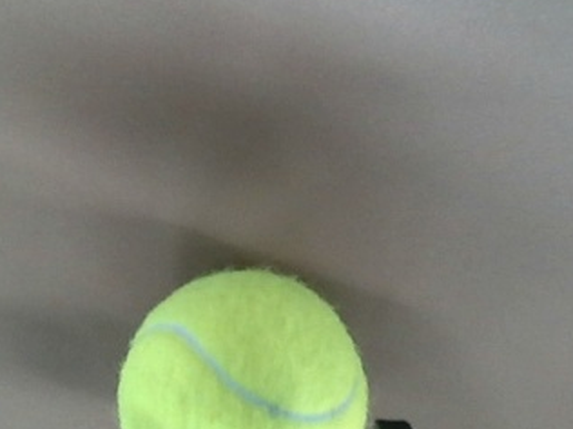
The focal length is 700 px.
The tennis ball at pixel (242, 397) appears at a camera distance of 17cm.
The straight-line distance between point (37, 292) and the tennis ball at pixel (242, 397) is 9cm.
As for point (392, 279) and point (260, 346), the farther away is point (392, 279).
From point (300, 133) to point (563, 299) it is 10cm.
